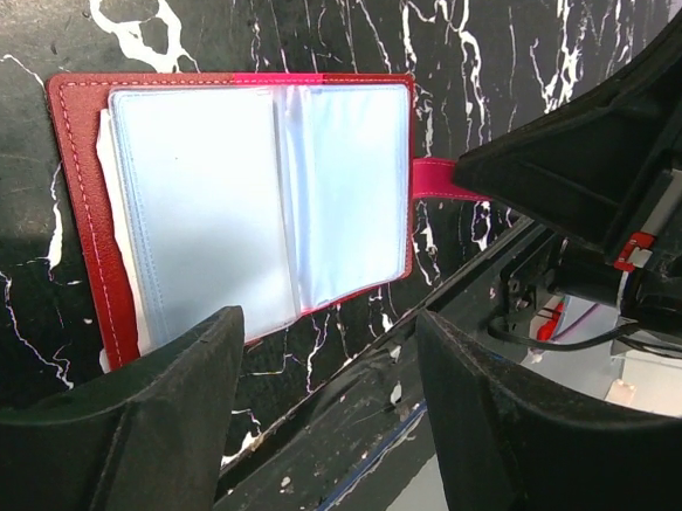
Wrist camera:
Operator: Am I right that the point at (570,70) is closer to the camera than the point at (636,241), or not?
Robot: no
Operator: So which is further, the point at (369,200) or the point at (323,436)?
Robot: the point at (323,436)
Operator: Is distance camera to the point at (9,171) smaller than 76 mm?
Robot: no
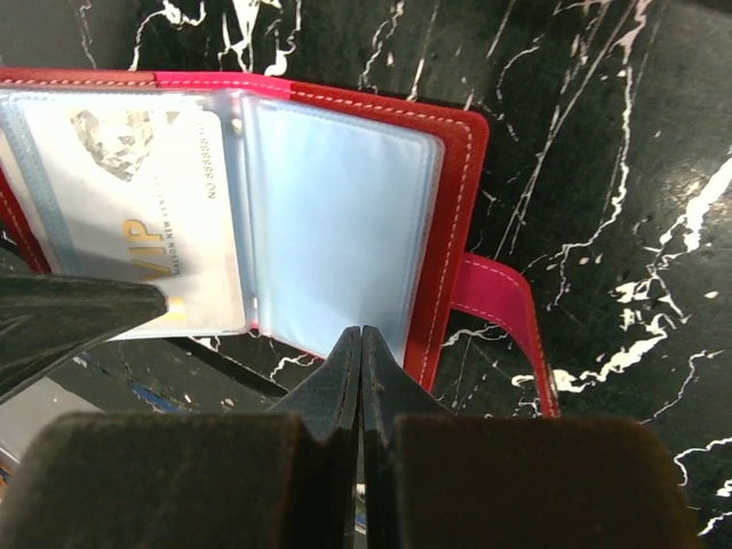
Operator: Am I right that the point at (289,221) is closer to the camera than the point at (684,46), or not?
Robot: no
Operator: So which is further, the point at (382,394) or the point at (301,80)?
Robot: the point at (301,80)
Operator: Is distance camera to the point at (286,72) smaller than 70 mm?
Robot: no
